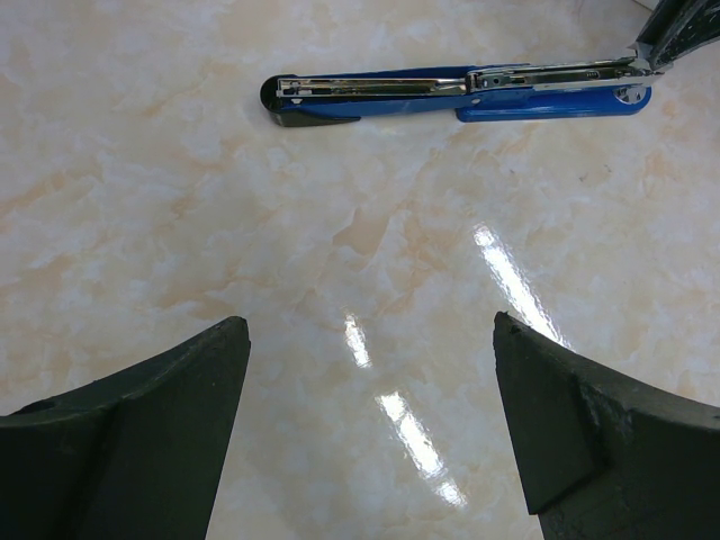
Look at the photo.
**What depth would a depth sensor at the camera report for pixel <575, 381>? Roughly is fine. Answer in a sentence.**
Pixel <575, 381> has a depth from the camera of 88 millimetres.

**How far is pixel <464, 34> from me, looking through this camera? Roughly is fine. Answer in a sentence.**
The depth of pixel <464, 34> is 332 millimetres.

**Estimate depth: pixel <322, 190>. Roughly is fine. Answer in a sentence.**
Judging by eye, pixel <322, 190> is 306 millimetres from the camera.

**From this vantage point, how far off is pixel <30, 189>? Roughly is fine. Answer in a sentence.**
From the viewpoint of this photo, pixel <30, 189> is 289 millimetres away.

